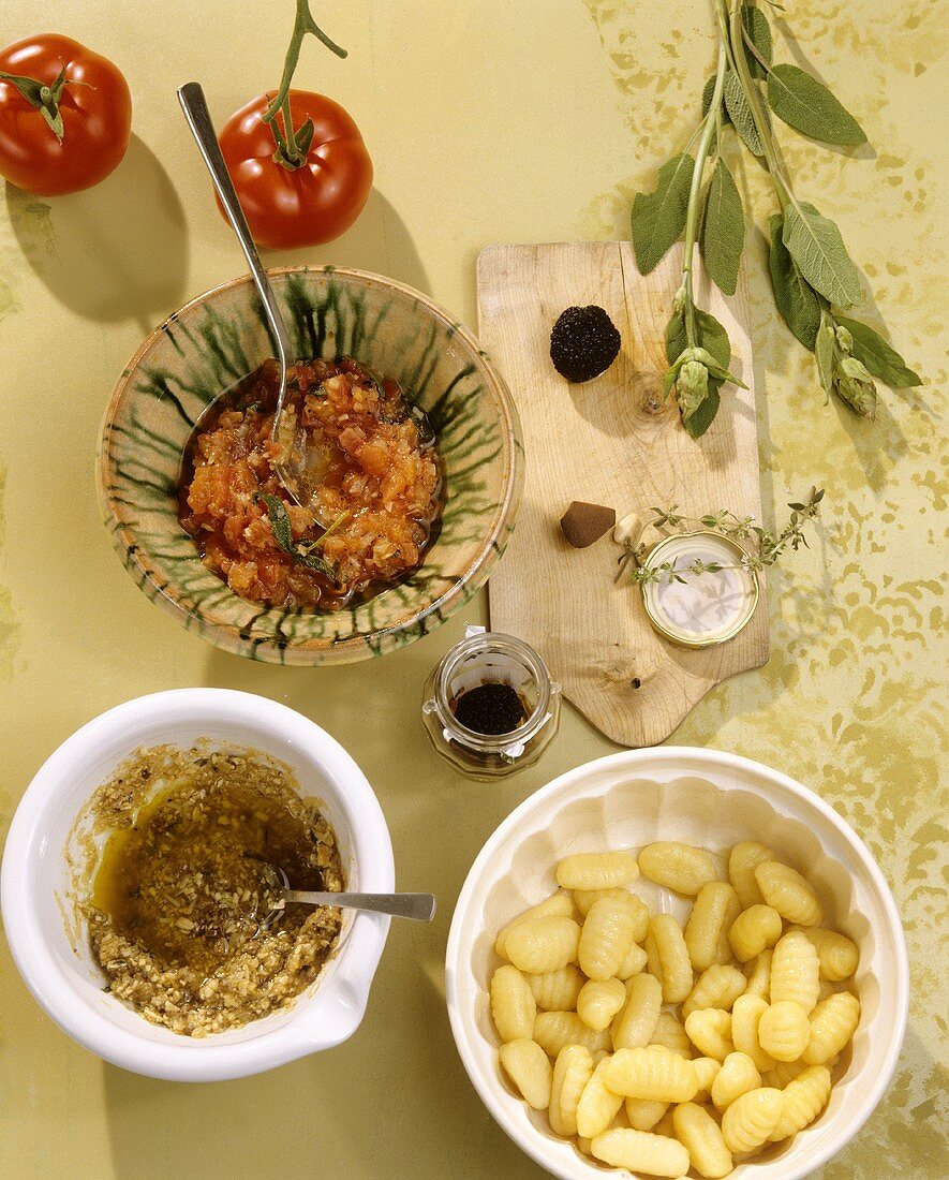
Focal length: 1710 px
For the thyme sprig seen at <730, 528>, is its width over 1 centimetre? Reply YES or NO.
YES
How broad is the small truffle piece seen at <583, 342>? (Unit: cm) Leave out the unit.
3.2
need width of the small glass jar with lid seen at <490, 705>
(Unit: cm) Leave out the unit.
6.2
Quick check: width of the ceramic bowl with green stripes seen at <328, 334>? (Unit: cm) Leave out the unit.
18.1
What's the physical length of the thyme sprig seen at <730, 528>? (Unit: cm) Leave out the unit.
9.7
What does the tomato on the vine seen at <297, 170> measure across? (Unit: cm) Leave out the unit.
7.4
